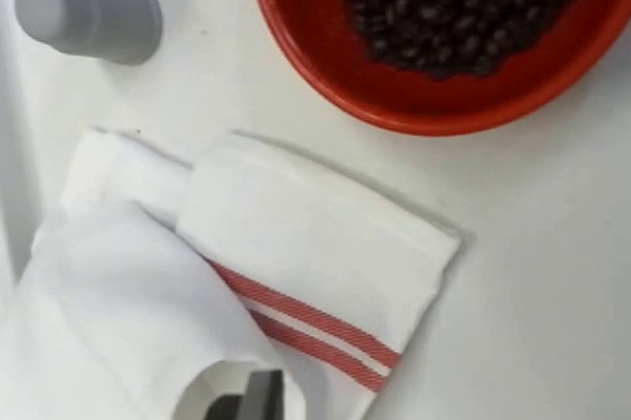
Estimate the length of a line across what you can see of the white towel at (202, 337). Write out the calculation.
Real span ≈ 20.5 cm
Edge pixels: (31, 258), (364, 412)
Apparent span = √((364 − 31)² + (412 − 258)²) = 367 px
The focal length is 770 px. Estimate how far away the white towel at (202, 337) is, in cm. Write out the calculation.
Distance = focal length × real span ÷ apparent span = 770 × 20.5 ÷ 367 = 43.0 cm
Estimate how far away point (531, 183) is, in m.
0.369
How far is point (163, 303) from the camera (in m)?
0.380
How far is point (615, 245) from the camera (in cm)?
36.5
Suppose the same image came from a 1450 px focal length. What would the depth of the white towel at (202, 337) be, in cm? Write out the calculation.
Distance = focal length × real span ÷ apparent span = 1450 × 20.5 ÷ 367 = 81.0 cm
